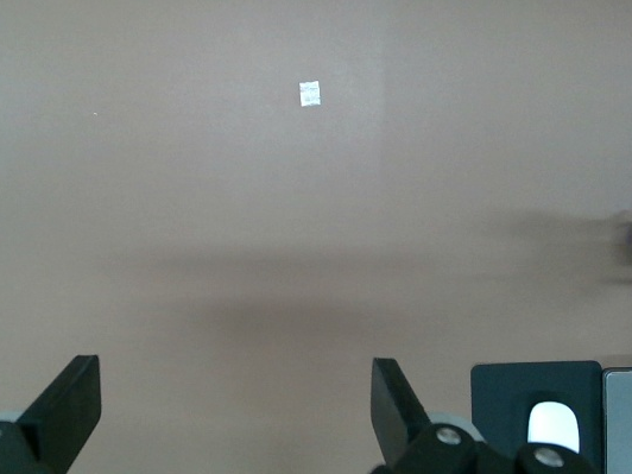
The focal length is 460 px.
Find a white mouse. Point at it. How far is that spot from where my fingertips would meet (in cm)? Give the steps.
Where the fingertips would meet: at (237, 368), depth ≈ 16.4 cm
White mouse: at (554, 425), depth ≈ 56.8 cm
Ahead = object depth - fingertip depth = 56.8 - 16.4 = 40.4 cm
Right of the fingertips ≈ 36.9 cm
Down from the fingertips ≈ 22.7 cm
Straight-line distance = √(ahead² + right² + down²) = √(40.4² + 36.9² + 22.7²) = 59.2 cm
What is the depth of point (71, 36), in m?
0.587
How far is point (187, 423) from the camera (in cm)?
62.2
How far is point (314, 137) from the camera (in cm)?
57.8
